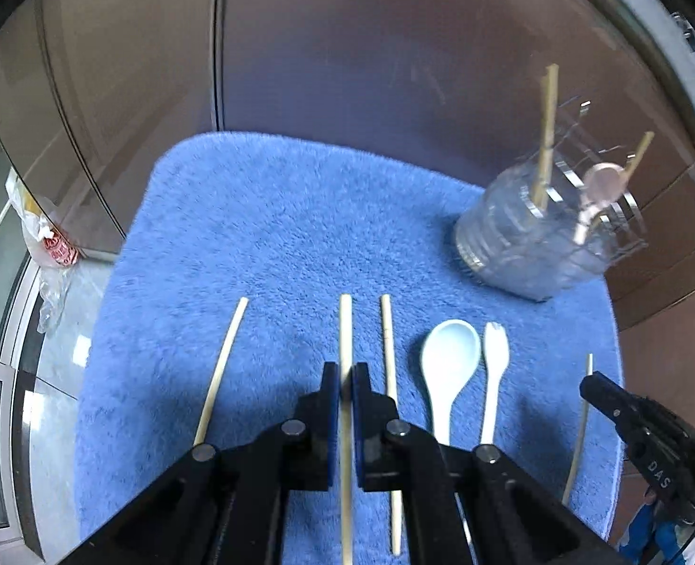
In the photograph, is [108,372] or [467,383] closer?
[108,372]

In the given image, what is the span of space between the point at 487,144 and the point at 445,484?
0.297 m

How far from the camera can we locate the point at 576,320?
257mm

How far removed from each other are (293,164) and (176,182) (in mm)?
108

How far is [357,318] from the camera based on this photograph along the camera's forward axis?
0.656ft

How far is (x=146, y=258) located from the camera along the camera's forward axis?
0.591 ft

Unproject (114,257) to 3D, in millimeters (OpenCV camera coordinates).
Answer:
(-565, -66, 537)

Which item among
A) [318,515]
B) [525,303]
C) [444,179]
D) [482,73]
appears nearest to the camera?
[318,515]

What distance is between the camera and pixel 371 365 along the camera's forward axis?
0.619ft

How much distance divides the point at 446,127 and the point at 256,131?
0.626ft

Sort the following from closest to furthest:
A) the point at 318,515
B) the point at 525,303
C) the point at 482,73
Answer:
1. the point at 318,515
2. the point at 482,73
3. the point at 525,303

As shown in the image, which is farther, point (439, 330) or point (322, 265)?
point (322, 265)

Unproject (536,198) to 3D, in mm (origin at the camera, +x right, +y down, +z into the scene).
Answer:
(129, -59, 162)

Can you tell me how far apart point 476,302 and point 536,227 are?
3.36 inches

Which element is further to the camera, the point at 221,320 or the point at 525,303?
the point at 525,303

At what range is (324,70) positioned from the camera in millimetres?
201

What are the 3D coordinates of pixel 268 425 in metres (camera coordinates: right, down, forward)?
(-0.048, 0.086, 0.157)

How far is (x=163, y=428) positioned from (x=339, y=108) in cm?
29.1

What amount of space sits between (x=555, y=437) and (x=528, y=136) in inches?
11.54

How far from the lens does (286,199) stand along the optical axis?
0.753ft

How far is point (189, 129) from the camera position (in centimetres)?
25.3

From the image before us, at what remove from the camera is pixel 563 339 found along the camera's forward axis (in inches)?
9.45

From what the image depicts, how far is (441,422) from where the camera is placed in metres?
0.171
